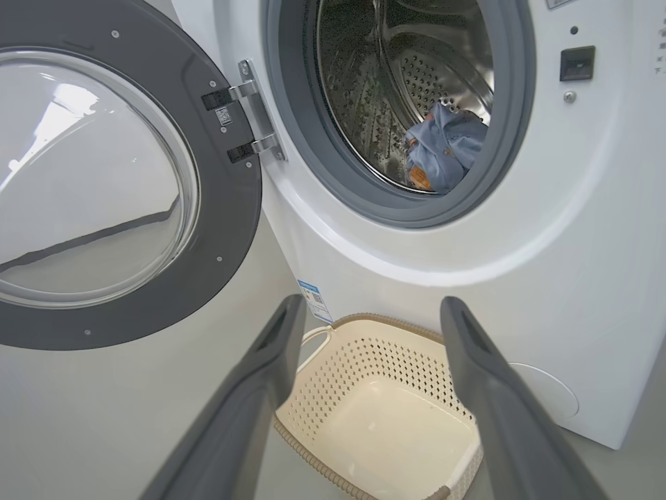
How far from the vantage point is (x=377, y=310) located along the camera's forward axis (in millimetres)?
528

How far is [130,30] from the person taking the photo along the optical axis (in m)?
0.367

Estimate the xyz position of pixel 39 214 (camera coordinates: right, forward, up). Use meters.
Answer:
(-0.312, 0.377, 0.037)

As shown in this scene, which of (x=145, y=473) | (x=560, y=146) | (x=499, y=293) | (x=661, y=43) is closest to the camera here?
(x=661, y=43)

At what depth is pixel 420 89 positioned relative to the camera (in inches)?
23.10

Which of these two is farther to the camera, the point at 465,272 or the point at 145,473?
the point at 145,473

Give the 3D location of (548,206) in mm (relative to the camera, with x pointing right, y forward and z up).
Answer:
(182, 269, 37)

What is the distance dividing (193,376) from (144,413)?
0.103 m

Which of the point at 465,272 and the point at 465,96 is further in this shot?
the point at 465,96

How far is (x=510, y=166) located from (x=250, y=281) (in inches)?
31.36

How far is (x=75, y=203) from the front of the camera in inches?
15.39

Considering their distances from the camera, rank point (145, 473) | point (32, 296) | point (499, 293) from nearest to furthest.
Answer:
point (499, 293), point (32, 296), point (145, 473)

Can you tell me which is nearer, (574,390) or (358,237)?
(574,390)

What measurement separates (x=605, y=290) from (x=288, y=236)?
452 millimetres

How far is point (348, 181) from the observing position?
456 mm

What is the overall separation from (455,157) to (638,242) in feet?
0.719

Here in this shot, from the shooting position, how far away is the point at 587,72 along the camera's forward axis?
0.672 ft

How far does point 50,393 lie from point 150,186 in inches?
27.64

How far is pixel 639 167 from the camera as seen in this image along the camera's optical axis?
0.200m

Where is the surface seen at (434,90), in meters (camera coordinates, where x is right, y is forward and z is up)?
(0.179, 0.578, 0.280)

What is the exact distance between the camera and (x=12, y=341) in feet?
1.386

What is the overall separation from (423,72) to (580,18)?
0.413 meters

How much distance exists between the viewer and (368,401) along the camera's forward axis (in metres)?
0.545
